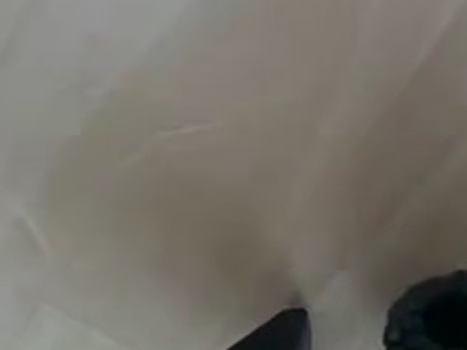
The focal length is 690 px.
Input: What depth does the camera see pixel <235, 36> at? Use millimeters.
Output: About 98 millimeters from the camera.
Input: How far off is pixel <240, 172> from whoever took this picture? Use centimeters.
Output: 10 centimeters.
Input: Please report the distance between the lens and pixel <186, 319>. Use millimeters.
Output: Its depth is about 110 millimeters.
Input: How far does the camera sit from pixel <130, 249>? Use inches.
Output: About 4 inches.
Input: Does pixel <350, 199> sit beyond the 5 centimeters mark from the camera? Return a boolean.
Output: True
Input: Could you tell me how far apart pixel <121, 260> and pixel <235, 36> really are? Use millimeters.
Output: roughly 38 millimeters
